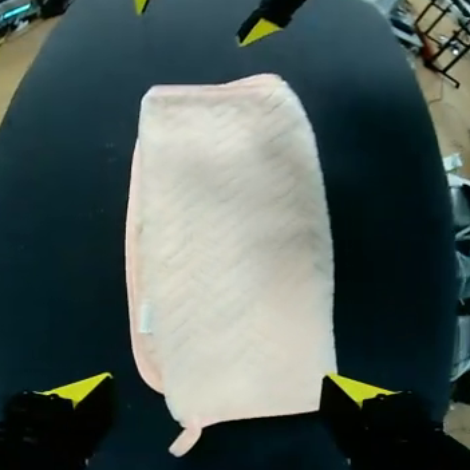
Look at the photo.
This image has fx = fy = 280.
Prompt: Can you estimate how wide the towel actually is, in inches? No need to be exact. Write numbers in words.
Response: eight inches

